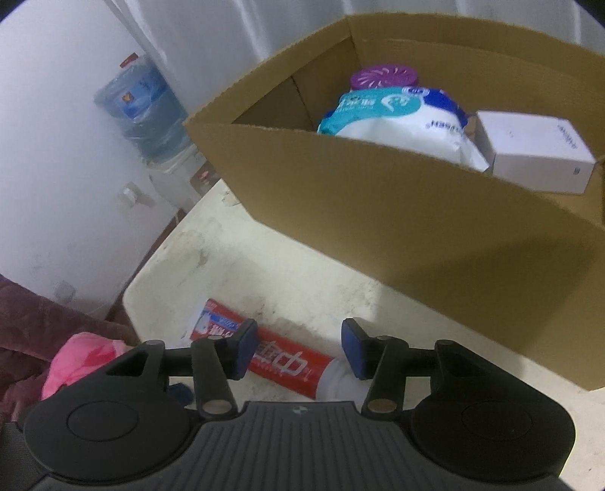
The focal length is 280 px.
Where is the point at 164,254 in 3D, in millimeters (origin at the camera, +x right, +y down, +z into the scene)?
(-146, -4, 277)

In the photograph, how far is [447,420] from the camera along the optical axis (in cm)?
4.8

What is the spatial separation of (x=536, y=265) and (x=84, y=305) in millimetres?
1413

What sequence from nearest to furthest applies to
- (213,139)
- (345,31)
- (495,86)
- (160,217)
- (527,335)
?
1. (527,335)
2. (213,139)
3. (495,86)
4. (345,31)
5. (160,217)

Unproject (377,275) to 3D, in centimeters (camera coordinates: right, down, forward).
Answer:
(4.6, 1.1, 16.7)

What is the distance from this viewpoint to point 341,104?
0.188 metres

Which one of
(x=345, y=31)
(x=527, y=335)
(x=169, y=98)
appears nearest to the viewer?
(x=527, y=335)

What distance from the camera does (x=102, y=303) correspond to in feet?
3.474

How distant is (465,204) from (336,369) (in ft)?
0.316

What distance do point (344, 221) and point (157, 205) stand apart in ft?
3.979

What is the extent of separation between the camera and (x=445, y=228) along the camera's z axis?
3.44 inches

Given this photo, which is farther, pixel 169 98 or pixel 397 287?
pixel 169 98

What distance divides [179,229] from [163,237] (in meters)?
1.027

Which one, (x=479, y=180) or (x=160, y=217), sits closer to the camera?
(x=479, y=180)

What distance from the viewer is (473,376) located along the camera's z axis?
0.198 ft

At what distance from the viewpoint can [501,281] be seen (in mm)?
86

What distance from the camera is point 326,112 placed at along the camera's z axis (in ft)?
0.813

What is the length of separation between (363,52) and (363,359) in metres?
0.295

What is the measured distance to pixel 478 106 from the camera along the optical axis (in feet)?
0.679

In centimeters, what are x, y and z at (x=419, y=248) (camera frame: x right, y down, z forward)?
(4.9, -0.4, 10.9)

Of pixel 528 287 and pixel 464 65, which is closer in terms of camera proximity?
pixel 528 287

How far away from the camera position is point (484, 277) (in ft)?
0.301

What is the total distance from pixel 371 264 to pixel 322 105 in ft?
0.559
